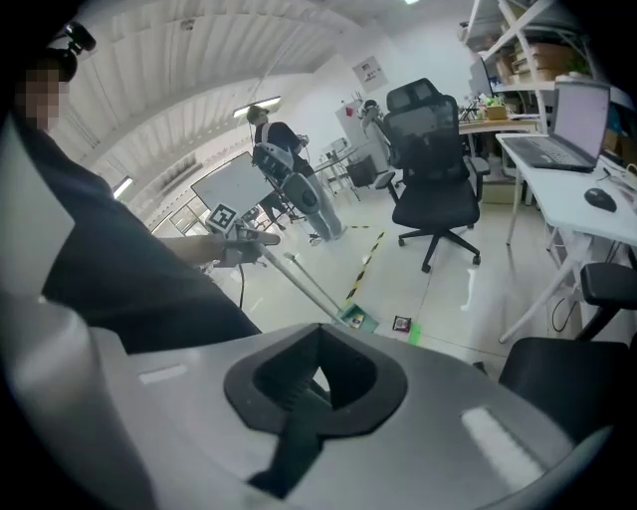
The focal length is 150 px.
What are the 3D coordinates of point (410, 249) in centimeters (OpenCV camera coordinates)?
(74.3, -1.8, 115.5)

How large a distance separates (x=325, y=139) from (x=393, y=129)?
3008mm

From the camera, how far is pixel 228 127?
2684mm

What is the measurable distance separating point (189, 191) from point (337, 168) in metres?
5.54

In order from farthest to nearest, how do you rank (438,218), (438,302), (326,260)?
(326,260) → (438,302) → (438,218)

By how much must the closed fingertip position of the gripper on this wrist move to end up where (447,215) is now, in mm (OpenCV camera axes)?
(658, -240, 530)

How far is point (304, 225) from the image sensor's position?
2.84 meters

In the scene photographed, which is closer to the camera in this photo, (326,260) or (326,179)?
(326,260)

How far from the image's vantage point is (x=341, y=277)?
1.37 m

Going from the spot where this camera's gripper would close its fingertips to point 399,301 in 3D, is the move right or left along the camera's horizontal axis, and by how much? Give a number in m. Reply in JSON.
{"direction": "right", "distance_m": 0.527}

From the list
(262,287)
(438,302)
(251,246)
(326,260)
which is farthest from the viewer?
(262,287)

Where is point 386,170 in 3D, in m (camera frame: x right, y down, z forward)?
(1.298, -1.616, 2.666)

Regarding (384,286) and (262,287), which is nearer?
(384,286)

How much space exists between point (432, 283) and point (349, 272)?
69.3cm

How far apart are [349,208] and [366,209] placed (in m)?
0.37

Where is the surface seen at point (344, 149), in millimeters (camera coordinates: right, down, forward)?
(470, -2067, 2703)

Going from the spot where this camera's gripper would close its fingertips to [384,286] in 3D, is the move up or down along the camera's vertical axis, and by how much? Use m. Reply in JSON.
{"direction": "down", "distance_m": 0.206}

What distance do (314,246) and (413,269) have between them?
52.30 inches

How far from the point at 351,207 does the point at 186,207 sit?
6483 mm

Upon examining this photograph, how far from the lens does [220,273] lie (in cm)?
348.3

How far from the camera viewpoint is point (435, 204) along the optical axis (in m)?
0.73

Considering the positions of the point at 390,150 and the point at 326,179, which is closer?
the point at 390,150

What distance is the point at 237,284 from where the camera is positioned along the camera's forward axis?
262.1cm

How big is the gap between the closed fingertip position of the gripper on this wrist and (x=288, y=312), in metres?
1.45

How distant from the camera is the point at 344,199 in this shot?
8.956 feet

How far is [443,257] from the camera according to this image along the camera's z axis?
93.1 cm

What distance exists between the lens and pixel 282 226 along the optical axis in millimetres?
3436
